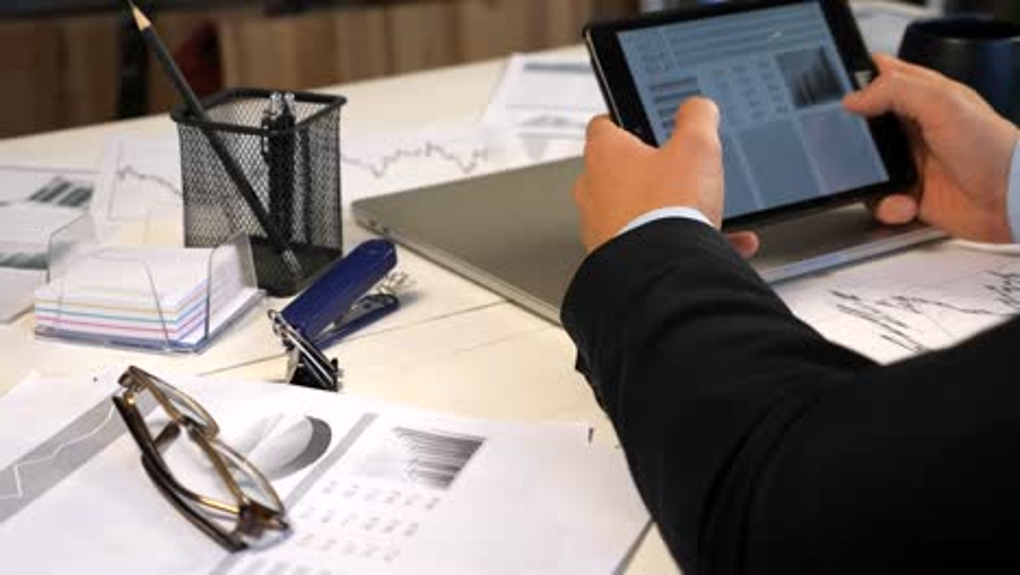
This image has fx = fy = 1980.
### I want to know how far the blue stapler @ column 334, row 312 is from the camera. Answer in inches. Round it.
38

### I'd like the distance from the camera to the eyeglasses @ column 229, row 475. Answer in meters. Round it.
0.82

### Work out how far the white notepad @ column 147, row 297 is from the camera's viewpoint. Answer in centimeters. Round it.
96

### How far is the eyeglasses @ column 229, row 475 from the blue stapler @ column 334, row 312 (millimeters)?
162

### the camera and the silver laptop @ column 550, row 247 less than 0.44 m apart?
no

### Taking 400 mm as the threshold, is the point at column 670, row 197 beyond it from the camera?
yes

